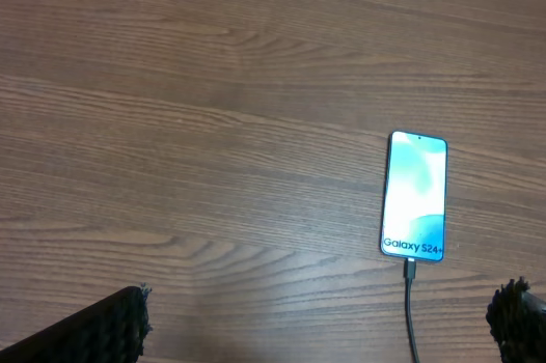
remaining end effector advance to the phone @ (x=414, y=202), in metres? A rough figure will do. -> Only counting the approach direction, the phone @ (x=414, y=202) is forward of the fingertip plane by 0.29 m.
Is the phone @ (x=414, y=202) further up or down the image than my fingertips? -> In the image, the phone @ (x=414, y=202) appears further up.
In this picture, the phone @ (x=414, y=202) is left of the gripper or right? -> With respect to the fingers, the phone @ (x=414, y=202) is located on the right.
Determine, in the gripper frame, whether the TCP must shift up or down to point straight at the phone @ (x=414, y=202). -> In the gripper frame, the vertical direction toward the phone @ (x=414, y=202) is down.
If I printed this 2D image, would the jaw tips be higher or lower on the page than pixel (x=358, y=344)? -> In the 2D image, the jaw tips appear higher than pixel (x=358, y=344).
